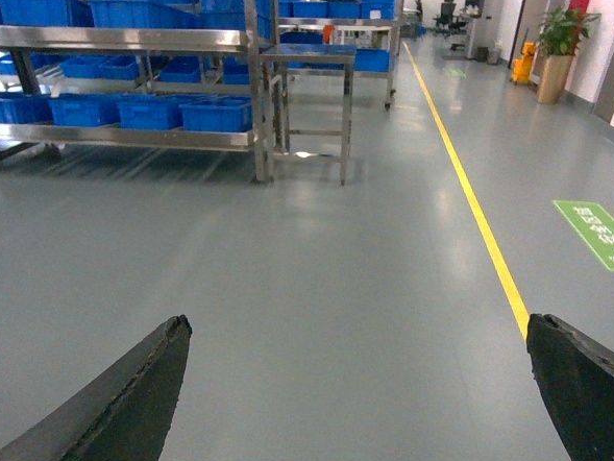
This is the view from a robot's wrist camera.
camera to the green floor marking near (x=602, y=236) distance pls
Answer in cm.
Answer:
210.5
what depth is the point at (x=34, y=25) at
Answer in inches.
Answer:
88.7
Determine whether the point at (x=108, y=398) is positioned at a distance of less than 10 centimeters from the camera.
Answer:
yes
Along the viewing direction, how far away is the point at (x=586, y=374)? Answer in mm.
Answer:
78
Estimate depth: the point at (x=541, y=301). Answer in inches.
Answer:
64.5
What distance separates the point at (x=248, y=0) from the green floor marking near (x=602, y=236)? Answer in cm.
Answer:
219.1
